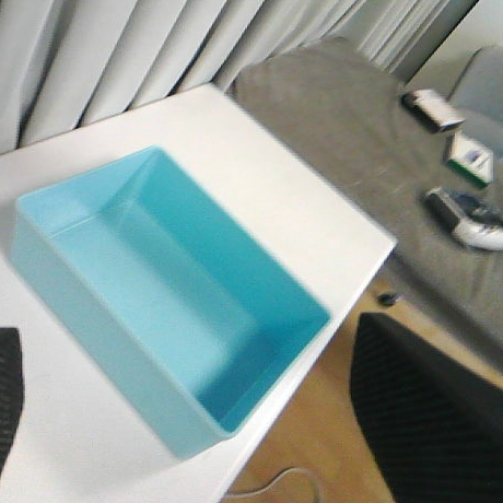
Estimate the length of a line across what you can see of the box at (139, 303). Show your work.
True span ≈ 24.3 cm
Endpoints: (89, 354), (227, 215)
Span in pixels = √((227 - 89)² + (354 - 215)²) = 196 px
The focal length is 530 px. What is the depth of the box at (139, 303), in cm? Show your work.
Depth = focal length · true span / span in pixels = 530 · 24.3 / 196 = 65.7 cm
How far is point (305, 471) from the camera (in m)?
1.480
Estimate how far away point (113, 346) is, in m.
0.537
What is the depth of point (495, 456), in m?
0.069
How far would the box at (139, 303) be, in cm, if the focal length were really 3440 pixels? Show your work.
Depth = focal length · true span / span in pixels = 3440 · 24.3 / 196 = 426.5 cm
